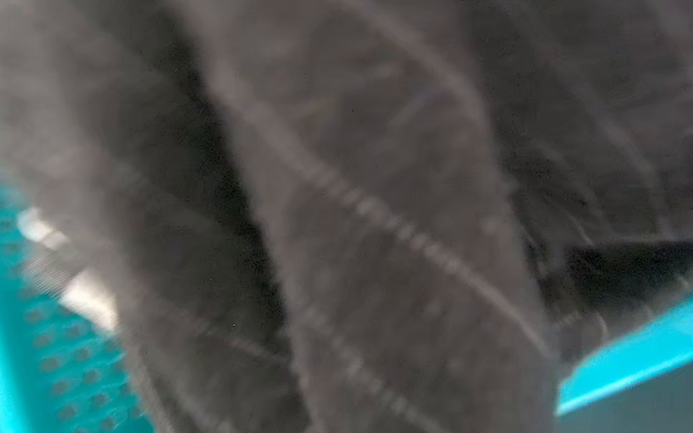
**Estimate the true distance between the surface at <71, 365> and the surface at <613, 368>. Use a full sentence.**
A string stretched from the surface at <71, 365> to the surface at <613, 368> would measure 0.211 meters.

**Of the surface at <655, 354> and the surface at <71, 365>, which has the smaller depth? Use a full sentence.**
Of the surface at <655, 354> and the surface at <71, 365>, the camera is closer to the surface at <655, 354>.

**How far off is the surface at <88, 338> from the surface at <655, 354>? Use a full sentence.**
A straight line from the surface at <655, 354> to the surface at <88, 338> would be 0.221 meters long.

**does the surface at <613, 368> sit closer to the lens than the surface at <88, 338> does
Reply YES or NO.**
YES

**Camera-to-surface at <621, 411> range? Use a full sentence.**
The surface at <621, 411> sits 0.212 meters from the camera.

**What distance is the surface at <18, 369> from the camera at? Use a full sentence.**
From where the picture was taken, the surface at <18, 369> is about 0.189 meters away.

